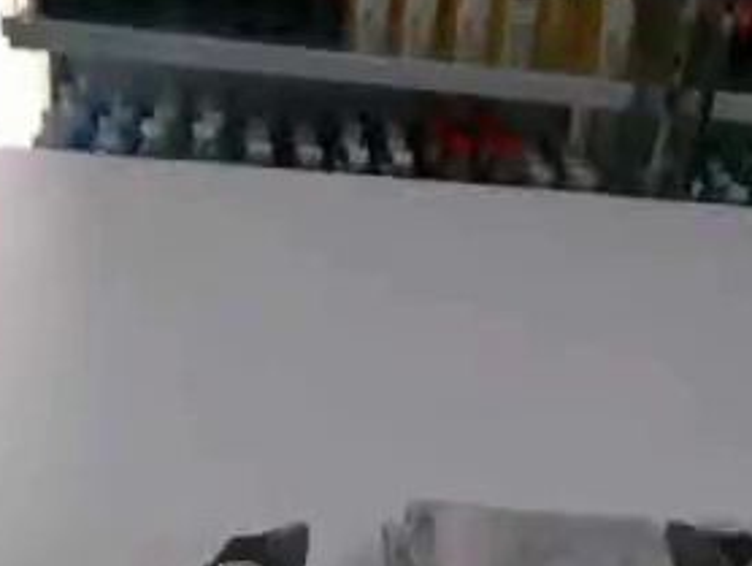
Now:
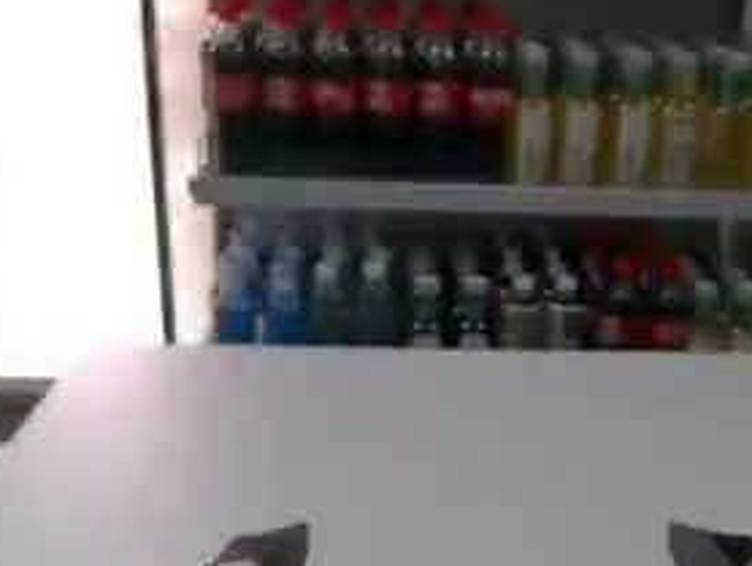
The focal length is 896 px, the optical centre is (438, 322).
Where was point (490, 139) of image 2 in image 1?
[329, 2]
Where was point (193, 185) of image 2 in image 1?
[7, 23]
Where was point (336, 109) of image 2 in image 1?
out of view
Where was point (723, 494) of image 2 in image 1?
[394, 292]
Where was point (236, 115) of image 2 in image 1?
out of view
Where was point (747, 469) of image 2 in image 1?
[430, 276]
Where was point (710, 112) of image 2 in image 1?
out of view
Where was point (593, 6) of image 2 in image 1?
out of view
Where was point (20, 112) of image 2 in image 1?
out of view
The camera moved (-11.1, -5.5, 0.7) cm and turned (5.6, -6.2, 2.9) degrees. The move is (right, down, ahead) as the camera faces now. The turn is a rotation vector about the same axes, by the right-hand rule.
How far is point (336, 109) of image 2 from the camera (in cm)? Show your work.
Same point in image 1: out of view, so can't triangulate
Depth ≈ 124.4 cm
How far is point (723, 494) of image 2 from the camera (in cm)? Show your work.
Same point in image 1: (394, 292)
Lens distortion: small
Corrected for the turn = (394, 292) rotated by (-5.6, 6.2, -2.9) degrees = (492, 380)
Disparity in x = 492 - 723 = -231 px
Pixels from centre = 492 - 438 = 54 px
Depth = (focal length · move right - pixels from centre · move ahead) / disparity = (896 · (-11.1) - 54 · 0.7) / (-231) = (-9945.6 - 37.8) / (-231) = -9983.4 / (-231) = 43.2 cm
